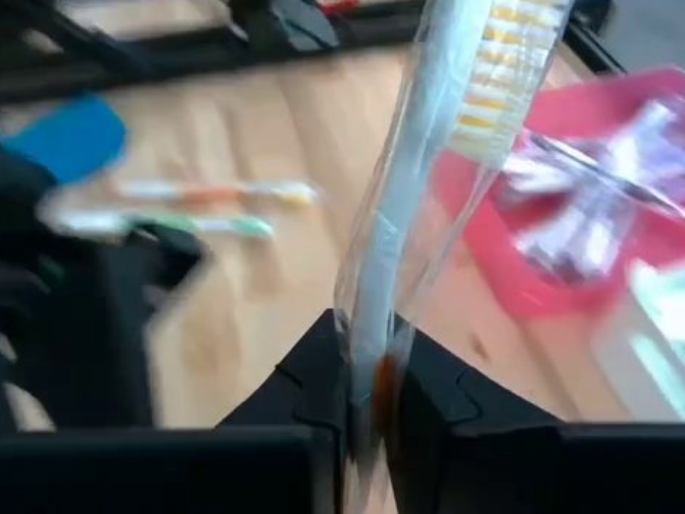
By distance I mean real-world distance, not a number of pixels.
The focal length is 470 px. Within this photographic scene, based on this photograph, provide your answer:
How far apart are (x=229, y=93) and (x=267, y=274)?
231 mm

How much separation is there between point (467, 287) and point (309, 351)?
12.71 inches

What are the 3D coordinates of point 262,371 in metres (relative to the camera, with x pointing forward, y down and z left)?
(0.339, 0.082, 0.058)

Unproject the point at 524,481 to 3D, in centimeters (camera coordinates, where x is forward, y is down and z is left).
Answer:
(4.2, 2.0, -1.6)

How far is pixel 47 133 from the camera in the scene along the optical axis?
45.2cm

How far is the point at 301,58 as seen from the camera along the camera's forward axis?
53.2 centimetres

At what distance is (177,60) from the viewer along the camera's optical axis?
0.497m

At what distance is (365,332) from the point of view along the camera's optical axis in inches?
3.27

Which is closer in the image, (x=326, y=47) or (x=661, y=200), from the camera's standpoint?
(x=661, y=200)

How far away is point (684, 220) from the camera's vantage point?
392mm

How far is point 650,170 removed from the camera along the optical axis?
0.393 m

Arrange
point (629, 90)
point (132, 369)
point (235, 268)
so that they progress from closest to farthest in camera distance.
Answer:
1. point (132, 369)
2. point (235, 268)
3. point (629, 90)

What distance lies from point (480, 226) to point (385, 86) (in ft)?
0.744

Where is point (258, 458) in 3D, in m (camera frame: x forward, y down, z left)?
(0.036, 0.015, 0.006)

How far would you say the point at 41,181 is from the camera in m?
0.137

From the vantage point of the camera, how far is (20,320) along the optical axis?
136 mm

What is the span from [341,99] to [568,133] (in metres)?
0.226

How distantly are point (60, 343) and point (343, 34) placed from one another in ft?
1.647

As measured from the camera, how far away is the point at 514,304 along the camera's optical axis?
35.9 cm

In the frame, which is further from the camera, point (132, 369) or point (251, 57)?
point (251, 57)

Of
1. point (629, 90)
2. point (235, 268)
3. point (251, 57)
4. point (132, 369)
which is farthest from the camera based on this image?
point (251, 57)

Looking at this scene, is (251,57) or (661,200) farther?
(251,57)

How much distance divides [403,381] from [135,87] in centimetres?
52.4
